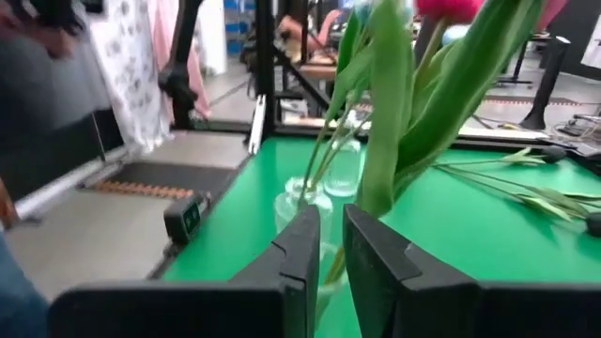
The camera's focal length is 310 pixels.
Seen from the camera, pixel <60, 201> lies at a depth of 1.942 meters.
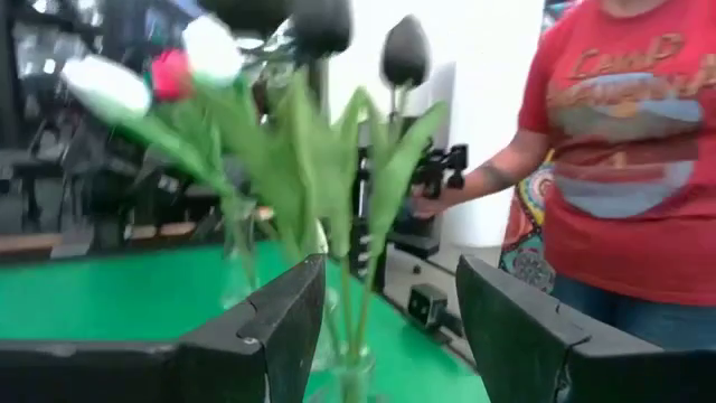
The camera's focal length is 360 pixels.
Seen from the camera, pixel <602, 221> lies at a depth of 0.671 meters.
